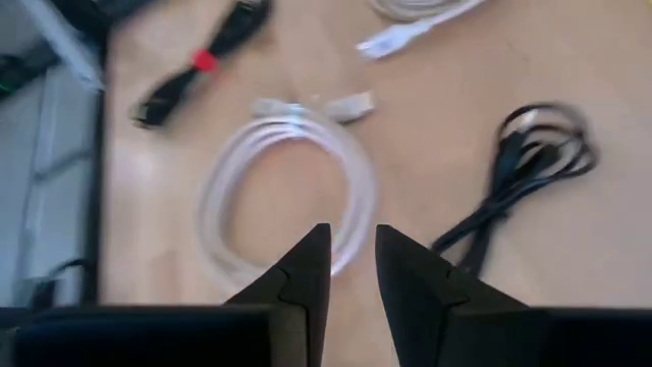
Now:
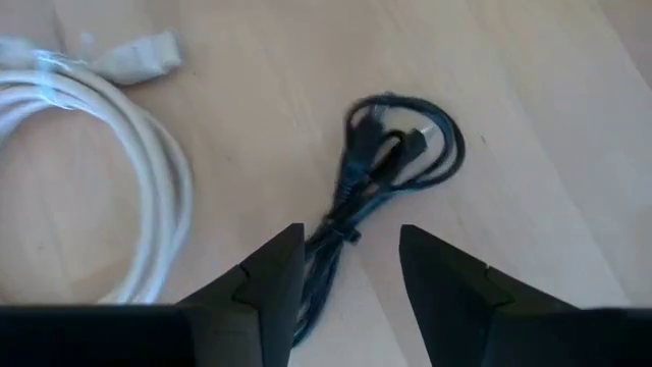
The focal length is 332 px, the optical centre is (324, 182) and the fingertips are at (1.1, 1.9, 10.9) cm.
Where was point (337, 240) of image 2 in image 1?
[490, 218]
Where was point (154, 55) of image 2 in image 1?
[357, 105]
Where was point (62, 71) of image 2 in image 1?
[304, 115]
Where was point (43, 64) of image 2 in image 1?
[294, 111]
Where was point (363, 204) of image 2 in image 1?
[511, 193]
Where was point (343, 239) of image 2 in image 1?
[496, 217]
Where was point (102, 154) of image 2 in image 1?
[316, 168]
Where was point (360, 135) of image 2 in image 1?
[509, 143]
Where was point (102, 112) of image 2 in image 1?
[324, 139]
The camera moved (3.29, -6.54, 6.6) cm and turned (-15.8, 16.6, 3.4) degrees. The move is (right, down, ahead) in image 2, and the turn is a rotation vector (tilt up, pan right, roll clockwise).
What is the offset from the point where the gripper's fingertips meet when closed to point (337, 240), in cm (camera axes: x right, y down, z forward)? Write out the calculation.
Match in image 1: (490, 218)
Lens distortion: small
Corrected for the turn = (490, 218) rotated by (15.8, -16.6, -3.4) degrees = (382, 120)
Disparity in y = 120 - 240 = -120 px
Pixels from centre = 120 - 182 = -62 px
Depth = (focal length · move down - pixels from centre · move ahead) / disparity = (332 · (-6.54) - (-62) · 6.6) / (-120) = (-2171.28 - (-409.2)) / (-120) = -1762.08 / (-120) = 14.7 cm
Right of the camera = (x - centre x) · depth / focal length = (337 - 324) · 14.7 / 332 = 0.6 cm
Down from the camera = (y - centre y) · depth / focal length = (240 - 182) · 14.7 / 332 = 2.6 cm
From the fingertips = (right, down, depth) - fingertips = (0.6, 2.6, 14.7) - (1.1, 1.9, 10.9) = (-0.5, 0.7, 3.8) cm
Between the fingers? no
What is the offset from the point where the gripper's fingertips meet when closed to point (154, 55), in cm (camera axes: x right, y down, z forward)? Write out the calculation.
Match in image 1: (357, 105)
Lens distortion: small
Corrected for the turn = (357, 105) rotated by (15.8, -16.6, -3.4) degrees = (249, -3)
Disparity in x = 249 - 154 = 95 px
Pixels from centre = 249 - 324 = -75 px
Depth = (focal length · move right - pixels from centre · move ahead) / disparity = (332 · 3.29 - (-75) · 6.6) / 95 = (1092.28 - (-495)) / 95 = 1587.28 / 95 = 16.7 cm
Right of the camera = (x - centre x) · depth / focal length = (154 - 324) · 16.7 / 332 = -8.6 cm
Down from the camera = (y - centre y) · depth / focal length = (55 - 182) · 16.7 / 332 = -6.4 cm
From the fingertips = (right, down, depth) - fingertips = (-8.6, -6.4, 16.7) - (1.1, 1.9, 10.9) = (-9.7, -8.3, 5.8) cm
Between the fingers? no
